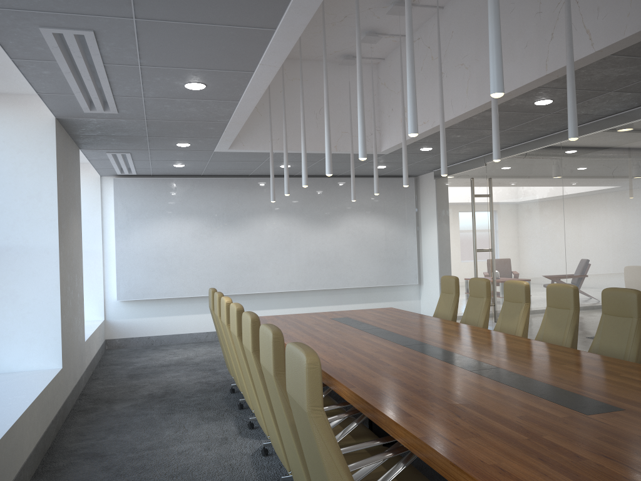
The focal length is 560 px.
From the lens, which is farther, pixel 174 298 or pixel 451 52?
pixel 174 298

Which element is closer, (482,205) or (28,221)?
(28,221)

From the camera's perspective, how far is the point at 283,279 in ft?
39.4

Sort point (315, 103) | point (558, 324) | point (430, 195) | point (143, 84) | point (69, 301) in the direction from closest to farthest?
point (143, 84) < point (558, 324) < point (69, 301) < point (315, 103) < point (430, 195)

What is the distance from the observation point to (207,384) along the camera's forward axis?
791 centimetres

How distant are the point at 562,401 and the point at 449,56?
16.8ft

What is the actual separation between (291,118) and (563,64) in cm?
476

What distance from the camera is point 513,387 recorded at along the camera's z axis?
12.1ft

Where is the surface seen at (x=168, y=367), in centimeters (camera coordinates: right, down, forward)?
(-251, 210, 915)

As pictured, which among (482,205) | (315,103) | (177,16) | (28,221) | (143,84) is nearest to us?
(177,16)

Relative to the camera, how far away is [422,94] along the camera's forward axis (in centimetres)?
797

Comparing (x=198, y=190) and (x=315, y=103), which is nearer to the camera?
(x=315, y=103)

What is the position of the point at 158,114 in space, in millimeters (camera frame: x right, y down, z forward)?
(-1901, -1469, 6496)

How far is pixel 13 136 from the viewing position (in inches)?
249

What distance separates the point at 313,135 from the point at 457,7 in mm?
3104

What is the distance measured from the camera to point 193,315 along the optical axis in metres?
11.7

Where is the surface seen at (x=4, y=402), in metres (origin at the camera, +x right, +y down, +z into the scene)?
(-2.81, 1.44, 4.94)

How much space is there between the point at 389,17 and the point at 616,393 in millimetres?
5799

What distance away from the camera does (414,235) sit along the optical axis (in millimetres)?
12909

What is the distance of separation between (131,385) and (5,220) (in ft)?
9.86

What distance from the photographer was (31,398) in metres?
5.04

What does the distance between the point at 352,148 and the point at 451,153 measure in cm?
210

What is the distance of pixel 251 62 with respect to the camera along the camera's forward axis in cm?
482
